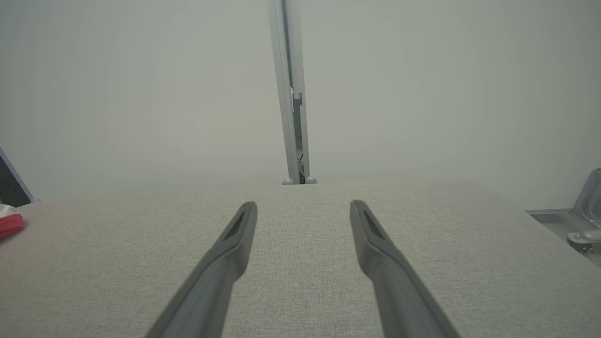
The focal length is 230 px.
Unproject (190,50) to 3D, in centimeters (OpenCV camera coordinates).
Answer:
(-29.2, -36.3, 60.9)

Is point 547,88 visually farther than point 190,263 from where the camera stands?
Yes

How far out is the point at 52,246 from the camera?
326 mm

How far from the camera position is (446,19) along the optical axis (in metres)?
0.551

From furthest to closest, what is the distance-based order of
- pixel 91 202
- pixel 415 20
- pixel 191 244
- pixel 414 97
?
pixel 414 97 → pixel 415 20 → pixel 91 202 → pixel 191 244

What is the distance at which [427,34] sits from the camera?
569 millimetres

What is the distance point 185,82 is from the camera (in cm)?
64.4

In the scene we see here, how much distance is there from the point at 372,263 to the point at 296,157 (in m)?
0.676

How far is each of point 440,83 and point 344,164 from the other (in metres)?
0.340

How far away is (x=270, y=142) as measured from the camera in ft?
2.351

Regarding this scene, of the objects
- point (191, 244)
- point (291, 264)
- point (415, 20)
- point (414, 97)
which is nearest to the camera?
point (291, 264)

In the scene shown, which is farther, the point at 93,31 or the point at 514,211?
the point at 93,31

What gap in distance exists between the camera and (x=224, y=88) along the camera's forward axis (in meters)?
0.650

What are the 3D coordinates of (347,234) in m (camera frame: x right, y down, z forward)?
(0.062, 0.063, 0.302)

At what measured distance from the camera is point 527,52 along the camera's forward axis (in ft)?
1.861

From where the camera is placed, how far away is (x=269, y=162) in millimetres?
746

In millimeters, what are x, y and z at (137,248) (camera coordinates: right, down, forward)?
(-218, 83, 306)

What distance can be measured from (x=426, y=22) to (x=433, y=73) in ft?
0.412

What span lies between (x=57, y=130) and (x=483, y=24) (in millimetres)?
1263

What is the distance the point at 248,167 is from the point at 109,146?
17.74 inches

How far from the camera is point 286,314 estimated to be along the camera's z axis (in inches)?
8.26

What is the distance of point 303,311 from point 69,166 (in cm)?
98.4

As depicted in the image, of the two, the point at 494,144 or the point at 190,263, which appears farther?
the point at 494,144
